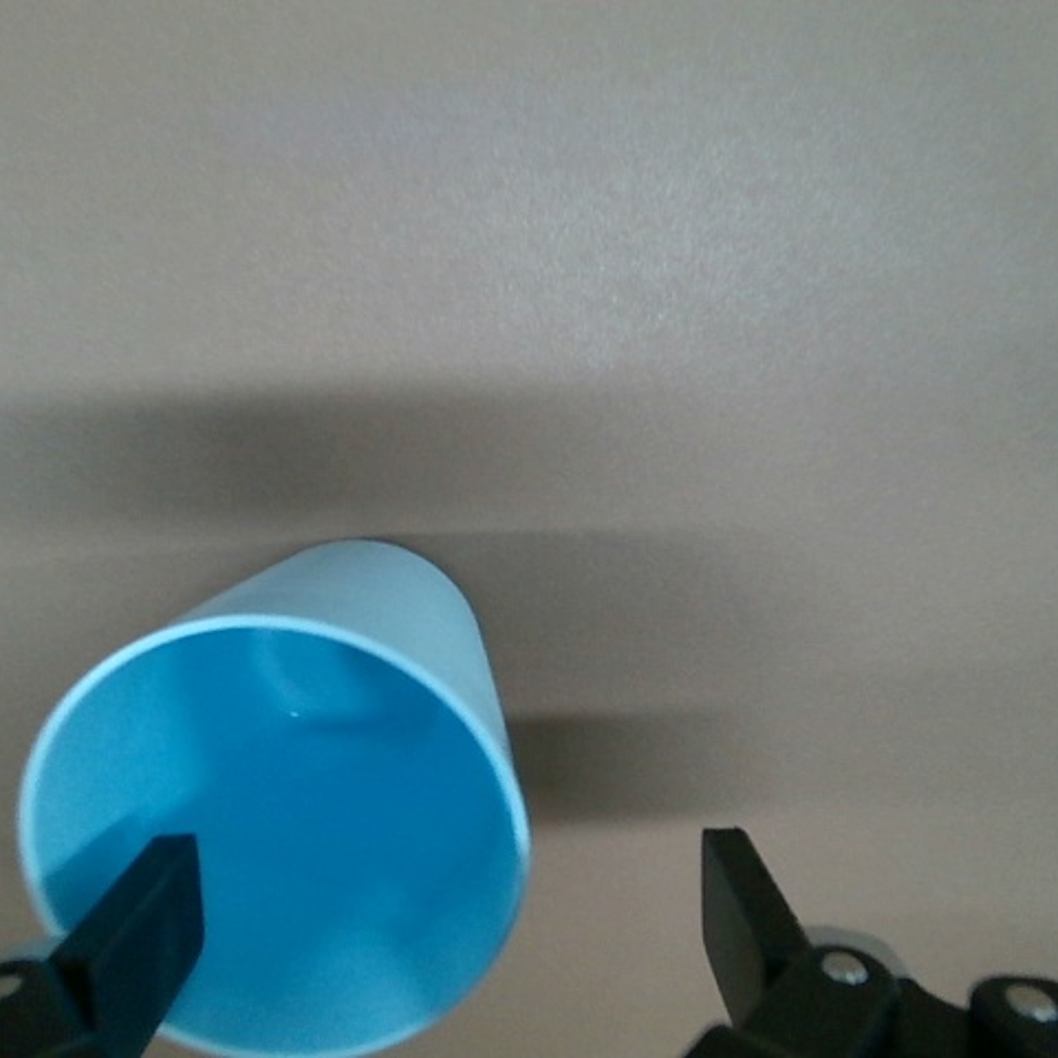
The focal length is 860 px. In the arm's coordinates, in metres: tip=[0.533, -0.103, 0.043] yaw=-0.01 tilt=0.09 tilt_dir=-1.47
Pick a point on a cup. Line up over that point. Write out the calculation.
Cup: pixel (311, 726)
Where the gripper would land: (453, 842)
Gap right in the picture ≈ -0.035 m
Gap up in the picture ≈ 0.006 m
Picture right, in the arm's axes = (cos(yaw), sin(yaw)) = (cos(-0.01), sin(-0.01)) = (1.000, -0.010)
Picture up, in the arm's axes = (-sin(yaw), cos(yaw)) = (0.010, 1.000)
Move = gap right · picture right + gap up · picture up = -0.035 · (1.000, -0.010) + 0.006 · (0.010, 1.000) = (-0.035, 0.006) m
Target = tip + move = (0.533, -0.103) + (-0.035, 0.006) = (0.498, -0.097) m
Distance to move = √((-0.035)² + 0.006²) = 0.036 m
Already lined up (within 0.02 m)? 0.036 ≥ 0.02, so no
